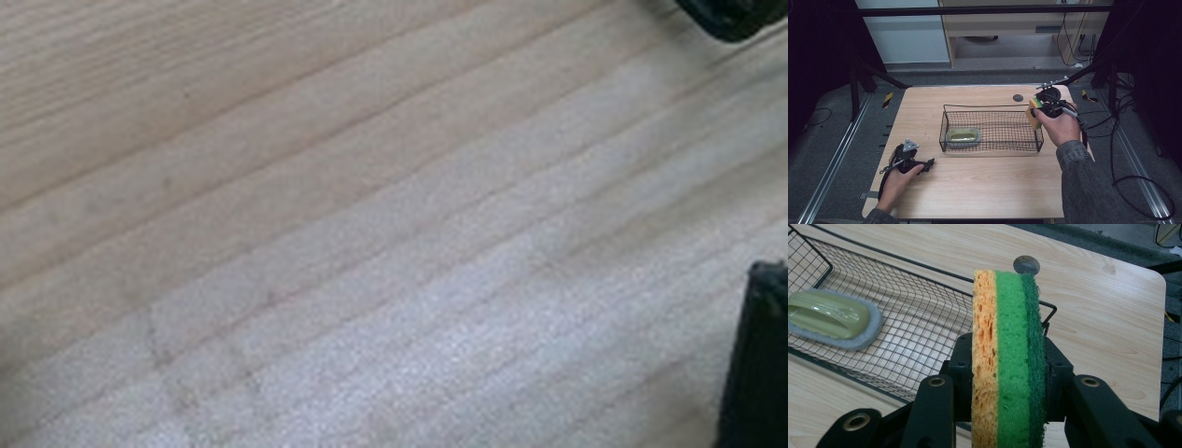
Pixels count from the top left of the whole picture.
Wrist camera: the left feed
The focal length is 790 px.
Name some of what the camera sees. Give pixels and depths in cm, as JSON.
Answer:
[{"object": "tabletop", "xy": [251, 179], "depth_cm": 11.2}]

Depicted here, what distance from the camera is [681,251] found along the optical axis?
0.116m

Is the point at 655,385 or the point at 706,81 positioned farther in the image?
the point at 706,81

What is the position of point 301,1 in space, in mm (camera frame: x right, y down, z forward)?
(-15, -36, 129)

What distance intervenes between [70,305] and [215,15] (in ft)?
0.177

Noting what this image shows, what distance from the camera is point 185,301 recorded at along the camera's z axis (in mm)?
102

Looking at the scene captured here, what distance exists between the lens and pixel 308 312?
10.4 cm

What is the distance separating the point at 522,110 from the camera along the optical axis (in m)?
0.124

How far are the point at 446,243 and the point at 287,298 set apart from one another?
24mm

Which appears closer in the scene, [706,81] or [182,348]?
[182,348]

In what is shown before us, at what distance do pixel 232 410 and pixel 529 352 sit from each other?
3.9cm

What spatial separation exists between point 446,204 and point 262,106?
31 millimetres

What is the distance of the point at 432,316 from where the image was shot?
106mm

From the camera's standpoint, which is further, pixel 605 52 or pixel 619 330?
pixel 605 52

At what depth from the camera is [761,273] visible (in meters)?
0.087

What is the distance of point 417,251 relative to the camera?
4.34 inches

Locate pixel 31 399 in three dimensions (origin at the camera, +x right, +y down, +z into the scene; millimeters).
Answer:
(-46, 22, 92)

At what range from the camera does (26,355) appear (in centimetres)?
9.5
